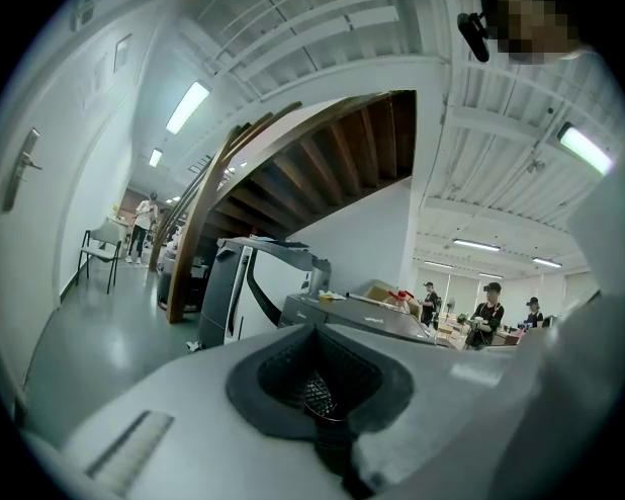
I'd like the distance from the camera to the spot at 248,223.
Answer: about 1.78 m
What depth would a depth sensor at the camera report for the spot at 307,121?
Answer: about 1.02 m
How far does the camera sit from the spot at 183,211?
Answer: about 1.73 m
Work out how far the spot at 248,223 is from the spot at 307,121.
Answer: about 1.28 m
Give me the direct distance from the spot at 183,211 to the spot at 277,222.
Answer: about 1.37 m
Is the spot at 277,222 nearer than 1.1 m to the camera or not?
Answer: no
